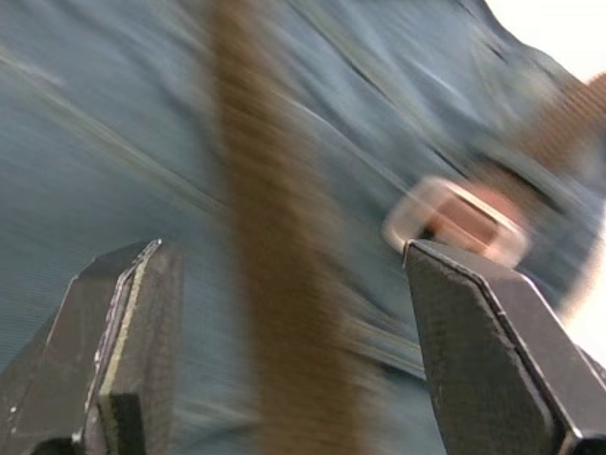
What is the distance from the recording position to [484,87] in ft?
0.984

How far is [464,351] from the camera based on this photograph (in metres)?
0.077

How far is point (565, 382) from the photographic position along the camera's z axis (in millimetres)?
63

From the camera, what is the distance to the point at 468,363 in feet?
0.248

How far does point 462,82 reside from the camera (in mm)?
295

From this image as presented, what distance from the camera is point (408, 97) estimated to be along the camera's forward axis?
0.274 m

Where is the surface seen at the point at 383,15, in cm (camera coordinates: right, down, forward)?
(4.2, -11.1, 30.9)

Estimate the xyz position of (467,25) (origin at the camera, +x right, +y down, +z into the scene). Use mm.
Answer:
(96, -119, 349)

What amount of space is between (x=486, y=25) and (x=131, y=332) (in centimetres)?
35.9

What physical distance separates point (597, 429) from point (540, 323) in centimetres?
1.4

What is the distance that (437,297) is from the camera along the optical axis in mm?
87

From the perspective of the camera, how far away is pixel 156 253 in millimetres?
83

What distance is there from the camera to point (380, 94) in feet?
0.886

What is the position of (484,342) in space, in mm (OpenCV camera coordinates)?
(22, 14, 72)
